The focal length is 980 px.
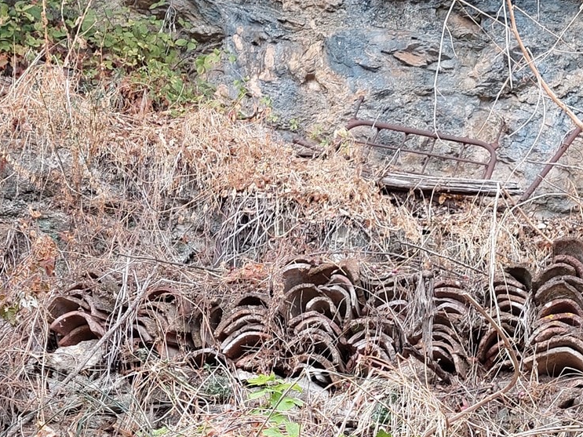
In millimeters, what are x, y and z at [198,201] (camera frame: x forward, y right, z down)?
(7271, -656, -116)

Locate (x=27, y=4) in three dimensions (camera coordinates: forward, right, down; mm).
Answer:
(9013, -2224, -1822)

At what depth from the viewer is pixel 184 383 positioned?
3947 millimetres

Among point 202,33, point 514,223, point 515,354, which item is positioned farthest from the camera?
point 202,33

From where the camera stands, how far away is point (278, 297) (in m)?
4.89

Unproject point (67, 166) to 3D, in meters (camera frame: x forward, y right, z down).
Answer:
(7.45, -1.59, -0.36)

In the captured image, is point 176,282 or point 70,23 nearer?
point 176,282

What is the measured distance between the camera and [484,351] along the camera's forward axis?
462 centimetres

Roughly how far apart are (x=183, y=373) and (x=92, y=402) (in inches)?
22.1

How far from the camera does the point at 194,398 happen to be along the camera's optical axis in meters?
3.97

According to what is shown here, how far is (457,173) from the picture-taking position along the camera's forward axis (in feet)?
29.2

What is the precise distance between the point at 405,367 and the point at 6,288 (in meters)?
3.25

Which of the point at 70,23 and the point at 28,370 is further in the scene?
the point at 70,23

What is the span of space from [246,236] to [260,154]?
3.19 ft

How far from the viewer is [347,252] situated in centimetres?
664

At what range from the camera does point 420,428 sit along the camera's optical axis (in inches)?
135

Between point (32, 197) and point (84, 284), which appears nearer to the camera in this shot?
point (84, 284)

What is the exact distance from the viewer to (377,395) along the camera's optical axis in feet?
11.7

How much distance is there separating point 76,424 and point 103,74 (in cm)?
505

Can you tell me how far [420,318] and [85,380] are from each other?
1.63m

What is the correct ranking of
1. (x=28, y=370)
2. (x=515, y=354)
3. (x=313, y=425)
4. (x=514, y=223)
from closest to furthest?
(x=313, y=425) < (x=515, y=354) < (x=28, y=370) < (x=514, y=223)

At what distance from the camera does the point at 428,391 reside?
3.72m

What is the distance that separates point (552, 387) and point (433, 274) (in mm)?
1007
